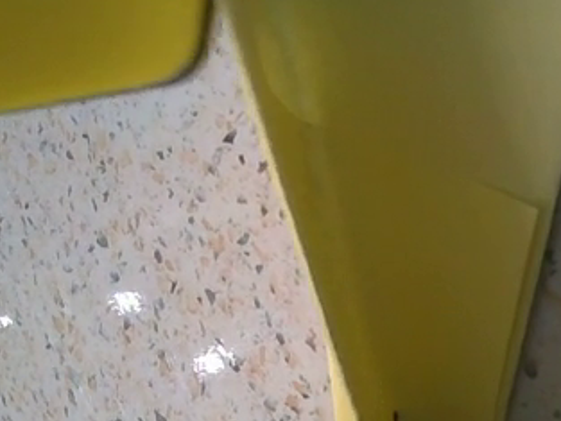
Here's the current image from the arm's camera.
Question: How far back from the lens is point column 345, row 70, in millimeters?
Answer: Approx. 82 mm.

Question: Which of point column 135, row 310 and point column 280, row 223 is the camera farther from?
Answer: Point column 135, row 310.

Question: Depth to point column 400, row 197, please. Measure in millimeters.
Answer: Approx. 81 mm.

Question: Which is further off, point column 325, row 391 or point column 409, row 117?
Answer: Point column 325, row 391.

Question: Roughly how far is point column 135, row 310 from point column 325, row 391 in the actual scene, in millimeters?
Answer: Approx. 53 mm.

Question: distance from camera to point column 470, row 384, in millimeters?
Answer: Approx. 81 mm.

